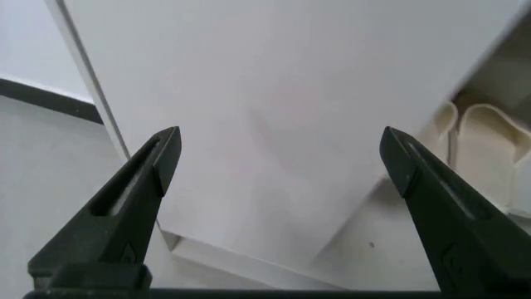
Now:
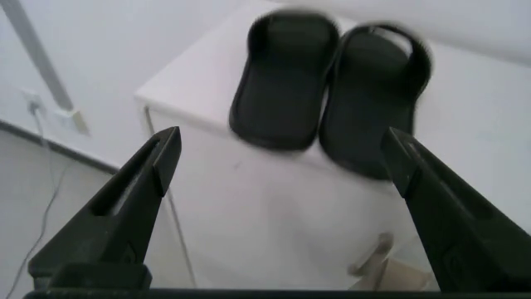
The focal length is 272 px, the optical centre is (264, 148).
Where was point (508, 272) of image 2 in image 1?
on the gripper
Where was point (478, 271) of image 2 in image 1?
on the gripper
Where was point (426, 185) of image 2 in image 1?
on the gripper
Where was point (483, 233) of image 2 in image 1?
on the gripper
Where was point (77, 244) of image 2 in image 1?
on the gripper
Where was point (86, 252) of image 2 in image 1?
on the gripper
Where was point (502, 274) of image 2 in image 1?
on the gripper
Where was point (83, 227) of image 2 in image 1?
on the gripper
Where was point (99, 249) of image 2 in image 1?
on the gripper
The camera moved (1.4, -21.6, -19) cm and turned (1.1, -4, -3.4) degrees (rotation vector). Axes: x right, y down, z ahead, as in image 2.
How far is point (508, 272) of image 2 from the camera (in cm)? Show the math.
In image 1: it moves with the camera, so can't triangulate
Estimated depth ≈ 6.1 cm
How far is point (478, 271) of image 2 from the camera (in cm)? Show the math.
In image 1: it moves with the camera, so can't triangulate
Estimated depth ≈ 6.9 cm
